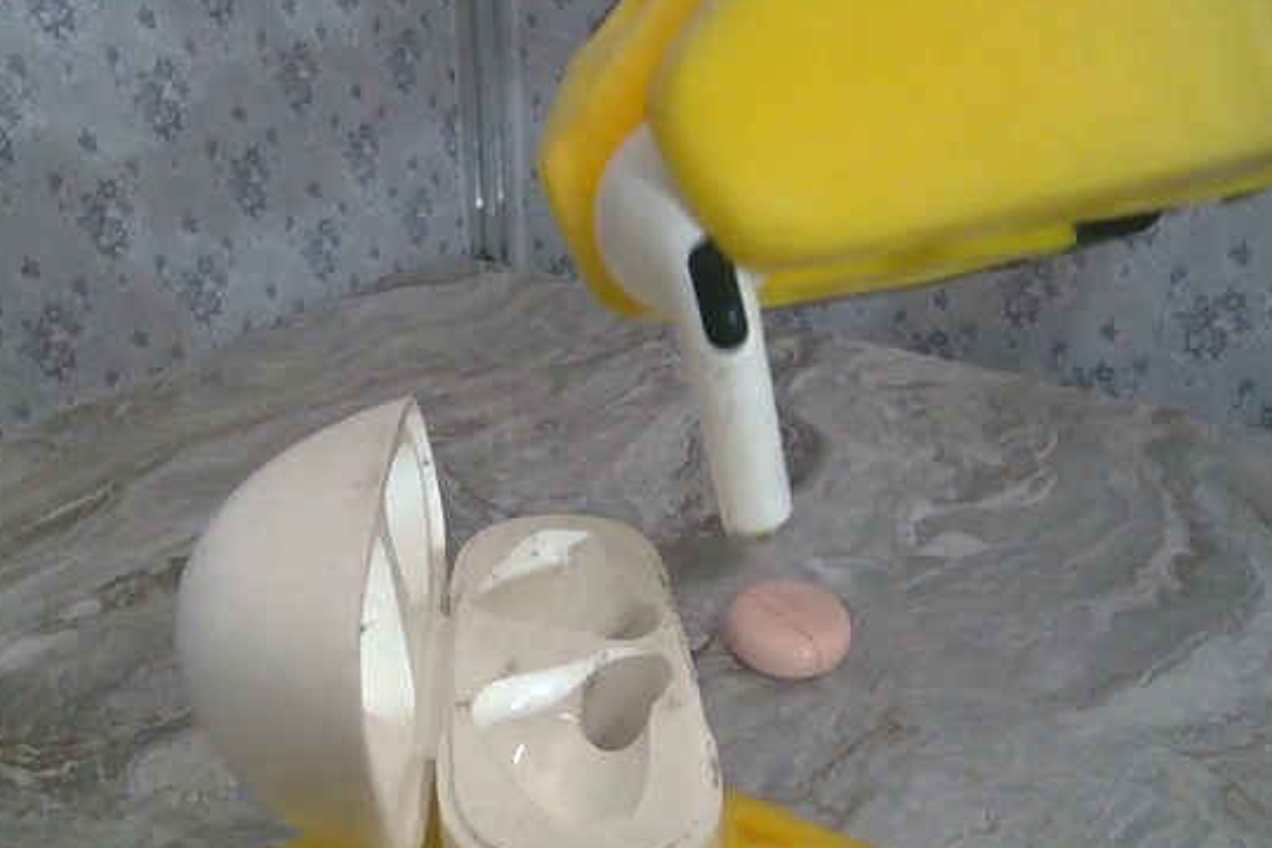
Tell me whether the cream charging case seen at (x=526, y=693) is left or right of the small pink round disc in the image.
left
If the cream charging case seen at (x=526, y=693) were pushed to the small pink round disc, would it move closer to the viewer or farther from the viewer?
farther
Compared with 2.1 cm, is the small pink round disc wider? Yes or no?
yes
